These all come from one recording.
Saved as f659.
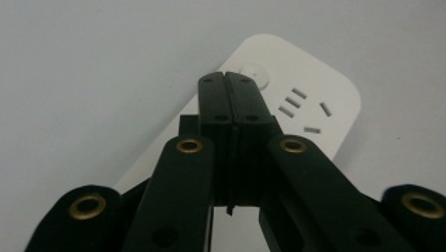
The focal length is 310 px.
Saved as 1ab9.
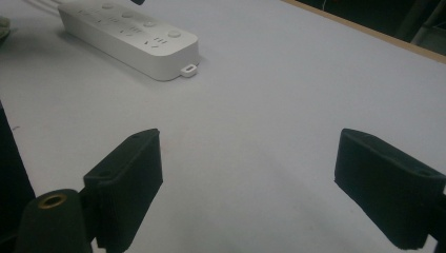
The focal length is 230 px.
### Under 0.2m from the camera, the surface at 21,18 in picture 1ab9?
No.

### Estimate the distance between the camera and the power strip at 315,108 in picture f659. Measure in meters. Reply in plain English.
Depth: 0.147m.

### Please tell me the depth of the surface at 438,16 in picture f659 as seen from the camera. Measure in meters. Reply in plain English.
That's 0.230m.

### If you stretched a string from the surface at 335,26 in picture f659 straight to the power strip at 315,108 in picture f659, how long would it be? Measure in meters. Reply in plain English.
Around 0.097m, point to point.

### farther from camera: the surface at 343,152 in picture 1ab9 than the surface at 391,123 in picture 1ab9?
No.

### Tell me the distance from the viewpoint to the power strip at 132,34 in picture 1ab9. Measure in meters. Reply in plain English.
About 0.261m from the camera.

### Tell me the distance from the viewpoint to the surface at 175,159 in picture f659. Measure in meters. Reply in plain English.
Looks like 0.071m.

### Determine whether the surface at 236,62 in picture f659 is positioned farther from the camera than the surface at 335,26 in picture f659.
No.

